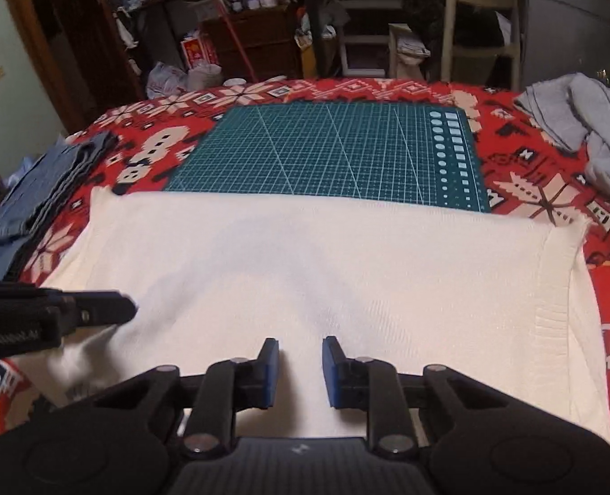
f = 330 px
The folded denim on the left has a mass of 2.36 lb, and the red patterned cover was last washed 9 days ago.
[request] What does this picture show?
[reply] A black gripper is over a cream knit garment on a bed or table with a red patterned cover, with a green gridded mat behind it and folded denim to the left.
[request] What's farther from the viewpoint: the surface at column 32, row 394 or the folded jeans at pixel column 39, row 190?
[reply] folded jeans at pixel column 39, row 190
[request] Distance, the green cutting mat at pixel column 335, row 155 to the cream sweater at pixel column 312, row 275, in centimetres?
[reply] 14.7
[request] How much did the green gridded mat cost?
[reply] Can't tell from the photo.
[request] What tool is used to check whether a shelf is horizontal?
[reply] A spirit level.
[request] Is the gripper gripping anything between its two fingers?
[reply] No, its fingers are open with nothing gripped between them.
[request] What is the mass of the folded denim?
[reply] The folded denim has a mass of 2.36 lb.
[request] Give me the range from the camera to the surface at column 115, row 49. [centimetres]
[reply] 151.2
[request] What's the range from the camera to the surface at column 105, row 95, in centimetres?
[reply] 206.9
